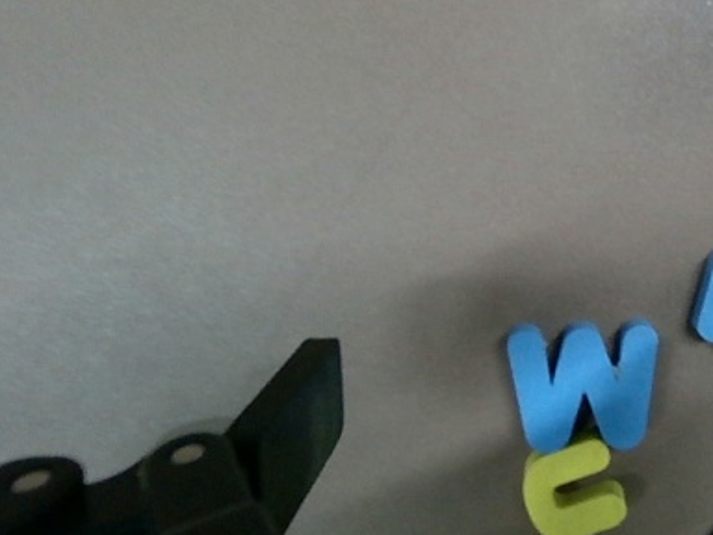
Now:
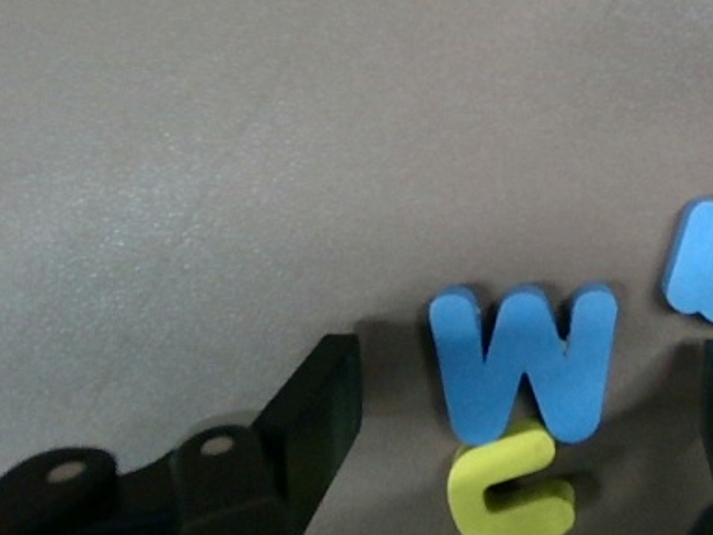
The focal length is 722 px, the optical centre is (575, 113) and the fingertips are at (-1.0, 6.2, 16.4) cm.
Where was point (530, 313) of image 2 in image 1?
[587, 344]
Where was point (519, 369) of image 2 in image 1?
[580, 390]
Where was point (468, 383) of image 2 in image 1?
[539, 402]
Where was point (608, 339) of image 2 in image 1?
[651, 364]
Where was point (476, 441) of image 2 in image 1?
[546, 449]
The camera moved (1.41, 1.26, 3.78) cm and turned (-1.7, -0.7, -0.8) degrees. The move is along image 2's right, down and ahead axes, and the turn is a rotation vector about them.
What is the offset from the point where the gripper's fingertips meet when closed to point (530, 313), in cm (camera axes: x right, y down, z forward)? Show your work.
In image 1: (587, 344)
Lens distortion: small
With the camera's turn undone = (587, 344) rotated by (1.7, 0.7, 0.8) degrees = (593, 321)
Shift in x = 593 - 530 = 63 px
Pixels from centre = 593 - 575 = 18 px
Depth = (focal length * move right - pixels from centre * move ahead) / shift = (722 * 1.41 - 18 * 3.78) / 63 = (1018.02 - 68.04) / 63 = 949.98 / 63 = 15.1 cm
Right of the camera = (x - centre x) * depth / focal length = (530 - 575) * 15.1 / 722 = -0.9 cm
Down from the camera = (y - centre y) * depth / focal length = (313 - 113) * 15.1 / 722 = 4.2 cm
From the fingertips = (right, down, depth) - fingertips = (-0.9, 4.2, 15.1) - (-1.0, 6.2, 16.4) = (0.1, -2.0, -1.3) cm
Is that point where the fingertips would close? no
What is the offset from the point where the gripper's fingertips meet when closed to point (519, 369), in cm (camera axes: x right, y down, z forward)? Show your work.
In image 1: (580, 390)
Lens distortion: small
With the camera's turn undone = (580, 390) rotated by (1.7, 0.7, 0.8) degrees = (585, 366)
Shift in x = 585 - 519 = 66 px
Pixels from centre = 585 - 575 = 10 px
Depth = (focal length * move right - pixels from centre * move ahead) / shift = (722 * 1.41 - 10 * 3.78) / 66 = (1018.02 - 37.8) / 66 = 980.22 / 66 = 14.9 cm
Right of the camera = (x - centre x) * depth / focal length = (519 - 575) * 14.9 / 722 = -1.2 cm
Down from the camera = (y - centre y) * depth / focal length = (369 - 113) * 14.9 / 722 = 5.3 cm
From the fingertips = (right, down, depth) - fingertips = (-1.2, 5.3, 14.9) - (-1.0, 6.2, 16.4) = (-0.2, -0.9, -1.5) cm
Is that point where the fingertips would close? maybe
